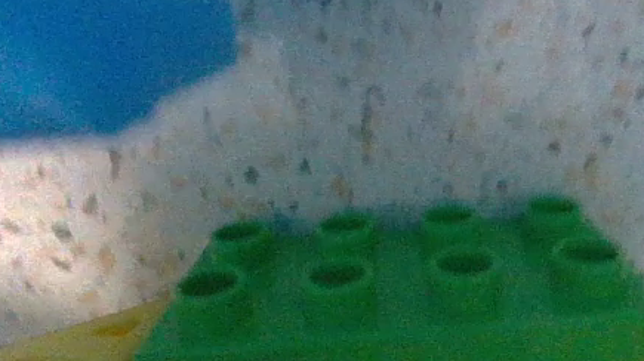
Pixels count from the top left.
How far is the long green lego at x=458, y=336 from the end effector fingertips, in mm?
It measures 28 mm.

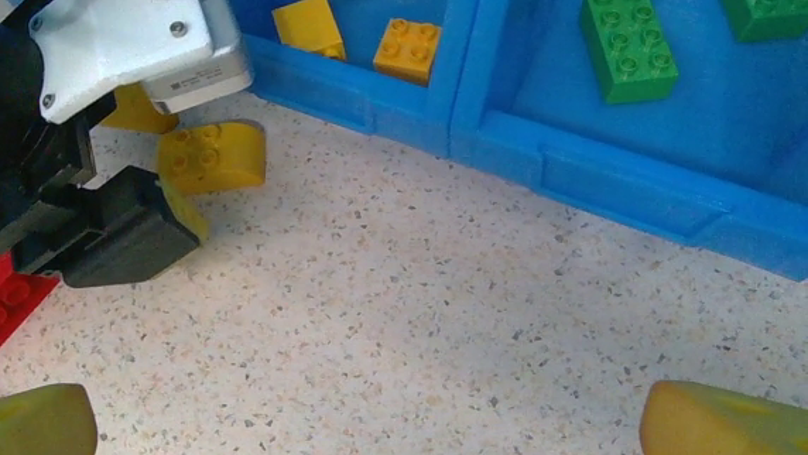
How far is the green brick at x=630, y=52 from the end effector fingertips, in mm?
It measures 258 mm.

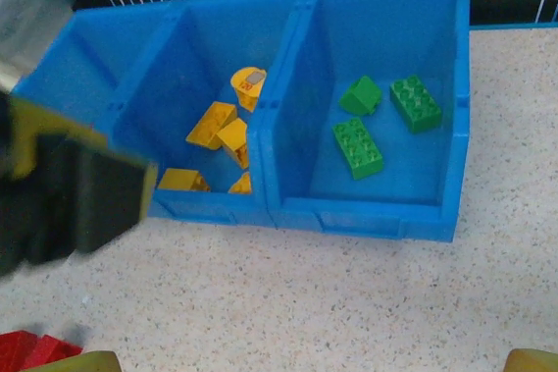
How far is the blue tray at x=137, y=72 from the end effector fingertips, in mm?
It measures 376 mm.

